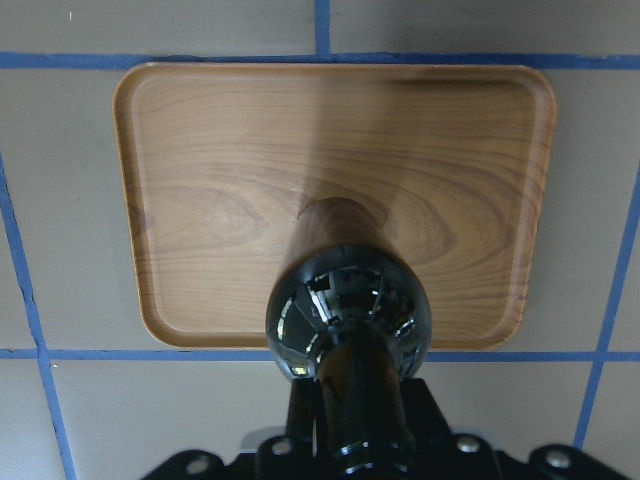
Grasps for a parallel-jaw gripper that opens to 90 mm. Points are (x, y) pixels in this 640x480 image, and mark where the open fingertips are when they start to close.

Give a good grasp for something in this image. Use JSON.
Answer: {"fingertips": [[475, 328], [486, 355]]}

